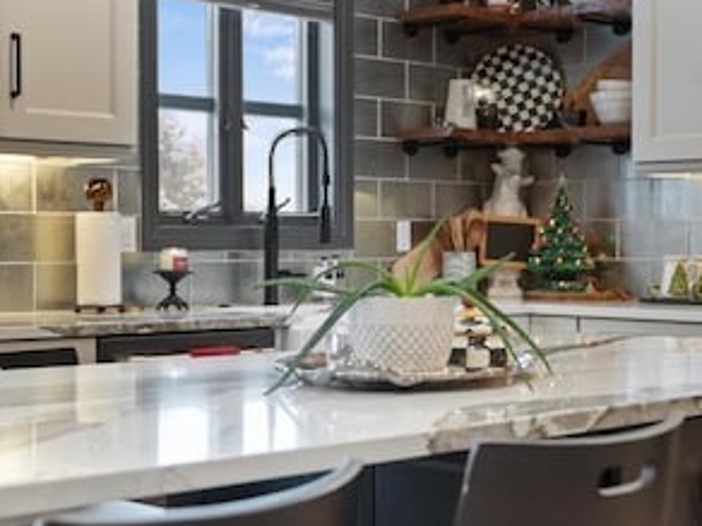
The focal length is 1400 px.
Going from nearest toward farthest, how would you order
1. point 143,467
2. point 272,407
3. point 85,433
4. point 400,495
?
point 143,467 < point 85,433 < point 272,407 < point 400,495

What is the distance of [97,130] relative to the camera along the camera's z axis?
3947mm

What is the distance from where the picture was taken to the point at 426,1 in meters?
5.43

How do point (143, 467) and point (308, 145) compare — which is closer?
point (143, 467)

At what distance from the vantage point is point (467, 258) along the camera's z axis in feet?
16.9

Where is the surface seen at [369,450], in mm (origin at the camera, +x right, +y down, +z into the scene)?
(19, 199, 1481)

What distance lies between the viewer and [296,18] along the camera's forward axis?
5003mm

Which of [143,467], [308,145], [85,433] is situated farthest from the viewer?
[308,145]

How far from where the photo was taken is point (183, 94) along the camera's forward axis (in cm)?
466

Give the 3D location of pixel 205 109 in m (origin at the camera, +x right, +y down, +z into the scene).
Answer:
(-0.49, -0.52, 4.73)

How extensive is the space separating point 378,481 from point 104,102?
2089 mm

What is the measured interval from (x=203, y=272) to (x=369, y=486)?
2.54 meters

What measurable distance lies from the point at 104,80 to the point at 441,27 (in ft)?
5.93

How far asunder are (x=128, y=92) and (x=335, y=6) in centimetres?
129

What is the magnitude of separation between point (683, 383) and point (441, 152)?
344 centimetres

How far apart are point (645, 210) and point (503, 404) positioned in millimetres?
3522

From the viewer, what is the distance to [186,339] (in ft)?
12.7

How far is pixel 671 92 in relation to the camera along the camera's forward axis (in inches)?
187

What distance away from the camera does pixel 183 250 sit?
14.8 ft

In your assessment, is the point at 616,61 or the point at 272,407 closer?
the point at 272,407

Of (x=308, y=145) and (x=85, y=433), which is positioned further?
(x=308, y=145)

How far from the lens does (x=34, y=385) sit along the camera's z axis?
82.0 inches

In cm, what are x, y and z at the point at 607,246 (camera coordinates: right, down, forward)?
(96, -6, 531)
